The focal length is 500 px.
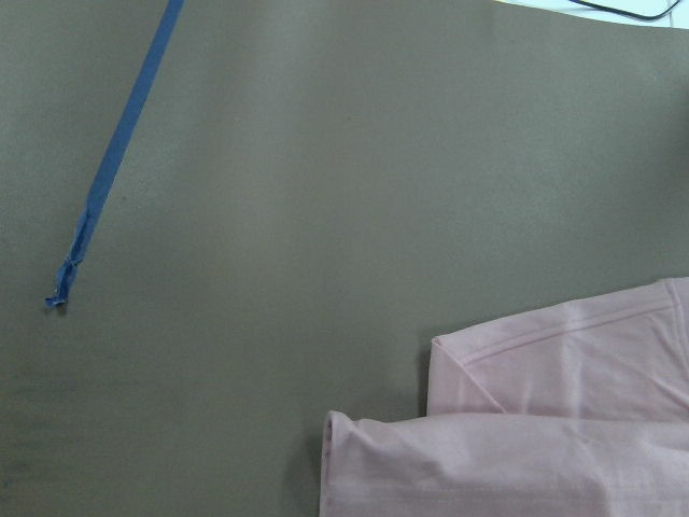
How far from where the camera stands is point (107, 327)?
238mm

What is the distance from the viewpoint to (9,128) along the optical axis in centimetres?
27.4

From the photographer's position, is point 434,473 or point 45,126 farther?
point 45,126

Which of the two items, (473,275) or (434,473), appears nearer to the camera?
(434,473)

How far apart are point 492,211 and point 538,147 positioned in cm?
5.5

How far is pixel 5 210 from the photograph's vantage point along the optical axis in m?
0.256

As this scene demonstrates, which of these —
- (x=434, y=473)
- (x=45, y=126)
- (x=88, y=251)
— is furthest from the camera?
(x=45, y=126)

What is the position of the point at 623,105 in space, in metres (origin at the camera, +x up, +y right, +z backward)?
(0.098, 0.174, -0.312)

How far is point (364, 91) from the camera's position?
301 mm

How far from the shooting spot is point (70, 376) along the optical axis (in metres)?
0.228

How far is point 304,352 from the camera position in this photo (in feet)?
0.790

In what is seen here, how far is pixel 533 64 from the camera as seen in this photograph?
0.318m

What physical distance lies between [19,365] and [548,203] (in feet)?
0.921

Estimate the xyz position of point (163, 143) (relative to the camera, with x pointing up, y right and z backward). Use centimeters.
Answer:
(6.5, -10.1, -27.7)

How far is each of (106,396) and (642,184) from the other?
30.7 centimetres

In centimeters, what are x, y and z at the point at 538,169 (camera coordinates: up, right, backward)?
(5.3, 11.2, -29.0)

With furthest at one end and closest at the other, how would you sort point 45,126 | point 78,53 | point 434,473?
point 78,53, point 45,126, point 434,473

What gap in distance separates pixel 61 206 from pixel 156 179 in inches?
1.93

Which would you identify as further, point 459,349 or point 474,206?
point 474,206

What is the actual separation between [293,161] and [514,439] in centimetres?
18.1

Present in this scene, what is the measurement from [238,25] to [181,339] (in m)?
0.199

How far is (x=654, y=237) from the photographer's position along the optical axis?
10.97 inches

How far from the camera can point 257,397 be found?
23.1cm
